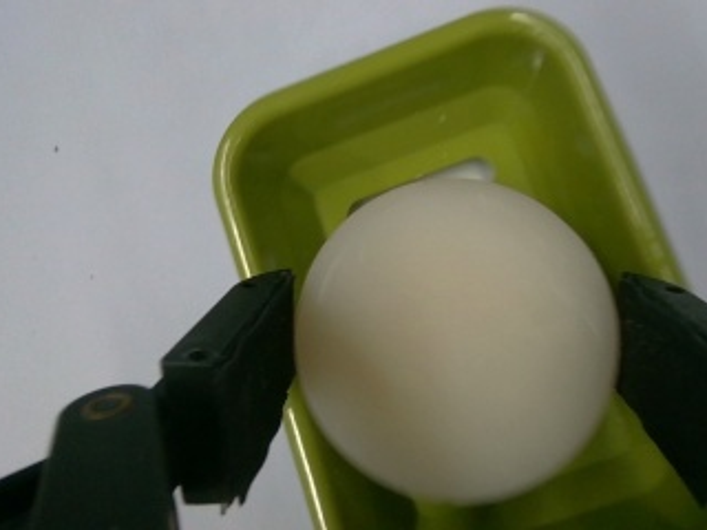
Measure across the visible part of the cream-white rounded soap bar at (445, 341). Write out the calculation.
True span ≈ 5.1 cm
Opposite edges: (297, 341), (617, 341)
Apparent span = 617 - 297 = 320 px
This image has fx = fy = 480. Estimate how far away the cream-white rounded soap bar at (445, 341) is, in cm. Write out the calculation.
Depth = focal length * true span / apparent span = 480 * 5.1 / 320 = 7.7 cm
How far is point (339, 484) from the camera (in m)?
0.105
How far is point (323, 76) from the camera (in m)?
0.111
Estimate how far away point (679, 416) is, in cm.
7.4
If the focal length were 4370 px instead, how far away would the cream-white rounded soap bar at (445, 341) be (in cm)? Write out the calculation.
Depth = focal length * true span / apparent span = 4370 * 5.1 / 320 = 69.6 cm
